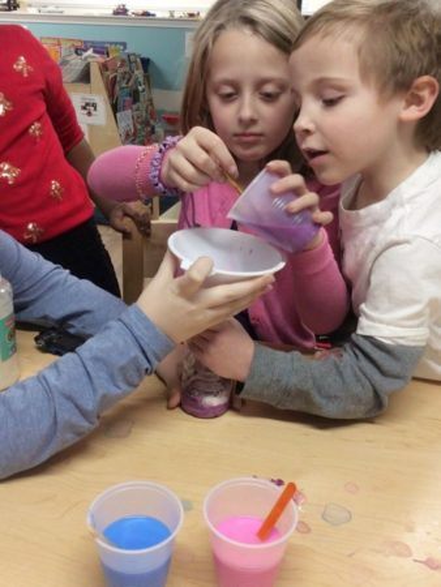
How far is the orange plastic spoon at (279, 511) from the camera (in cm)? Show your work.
Opposite edges: (295, 483), (260, 540)
True span across the line of sight ≈ 6.2 cm
Apparent span = √((295 - 260)² + (540 - 483)²) = 67 px
Focal length ≈ 620 px
Distance = focal length · true span / apparent span = 620 · 6.2 / 67 = 57.4 cm
